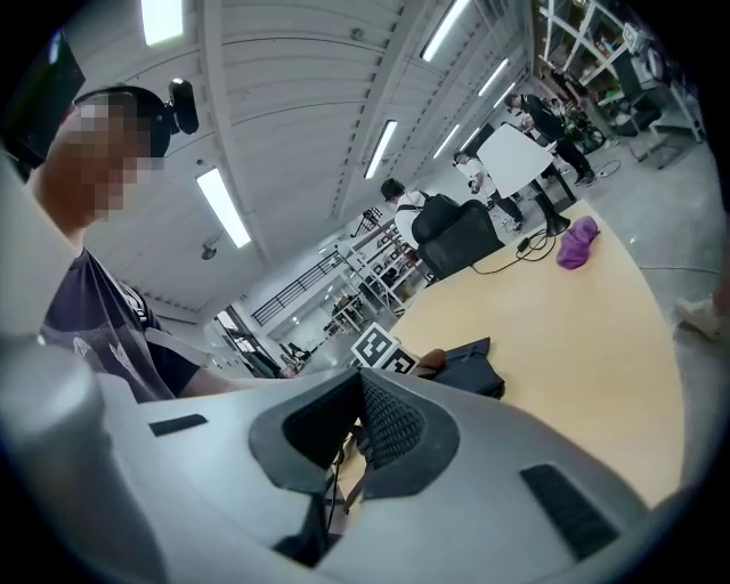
Q: Measure the straight-line distance from the spot at (331, 185) to the backpack @ (470, 368).
A) 19.3 feet
B) 7.0 feet
C) 11.6 feet
A: C) 11.6 feet
Q: Estimate, in the real 3D scene, the distance from the spot at (314, 346) to the spot at (262, 266).
A) 4.7 feet
B) 6.9 feet
A: B) 6.9 feet
Q: Depth order question: does the spot at (351, 170) come after the backpack @ (470, 368) going away from the camera?
A) Yes
B) No
A: A) Yes
Q: Please compute the straight-line distance between the spot at (351, 170) and the spot at (260, 330).
A) 7.1 feet
B) 2.1 feet
C) 3.9 feet
D) 13.0 feet
A: D) 13.0 feet
Q: Depth to the spot at (260, 330), please.
A) 25.2 feet
B) 52.9 feet
C) 110.7 feet
D) 12.0 feet
A: D) 12.0 feet
Q: Estimate the camera's range to the spot at (209, 308).
A) 9.2 feet
B) 14.9 feet
A: A) 9.2 feet
Q: Which one is more in the foreground, the spot at (262, 266) or the spot at (338, 237)?
A) the spot at (338, 237)
B) the spot at (262, 266)
A: B) the spot at (262, 266)
Q: Looking at this photo, what's the depth of the spot at (314, 346)?
A) 5.2 feet
B) 19.3 feet
C) 12.5 feet
D) 8.1 feet
A: C) 12.5 feet
